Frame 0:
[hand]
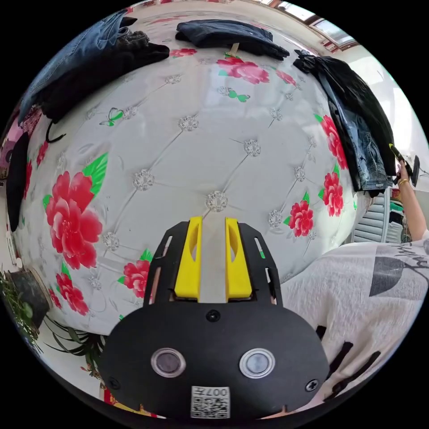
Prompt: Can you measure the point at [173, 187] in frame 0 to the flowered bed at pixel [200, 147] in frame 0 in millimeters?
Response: Somewhere around 73 millimeters.

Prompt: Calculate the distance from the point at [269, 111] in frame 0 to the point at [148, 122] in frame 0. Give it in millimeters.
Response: I get 231 millimeters.

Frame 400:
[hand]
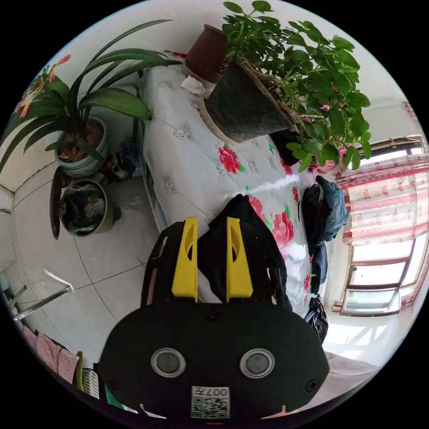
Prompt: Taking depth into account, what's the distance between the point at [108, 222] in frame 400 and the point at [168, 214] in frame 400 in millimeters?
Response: ~544 millimeters

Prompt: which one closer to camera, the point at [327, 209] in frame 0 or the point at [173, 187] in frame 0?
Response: Should be the point at [173, 187] in frame 0.

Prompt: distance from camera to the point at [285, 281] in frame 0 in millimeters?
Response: Depth: 226 millimeters.

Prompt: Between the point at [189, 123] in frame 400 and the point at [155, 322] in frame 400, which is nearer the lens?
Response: The point at [155, 322] in frame 400, it seems.

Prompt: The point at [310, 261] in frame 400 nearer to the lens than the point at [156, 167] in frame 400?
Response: no

